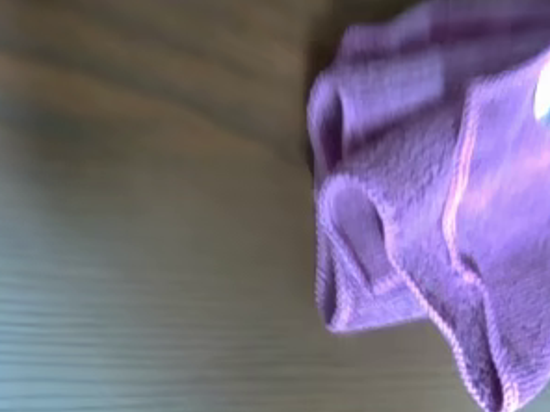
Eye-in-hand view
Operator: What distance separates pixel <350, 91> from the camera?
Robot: 197 mm
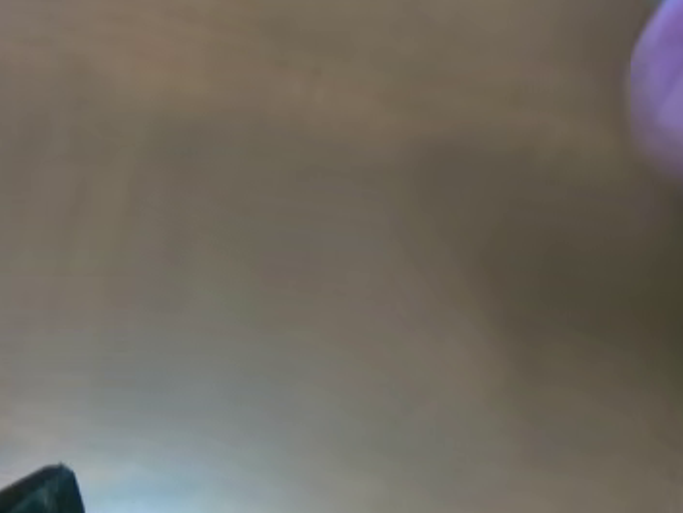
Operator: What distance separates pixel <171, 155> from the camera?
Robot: 327 mm
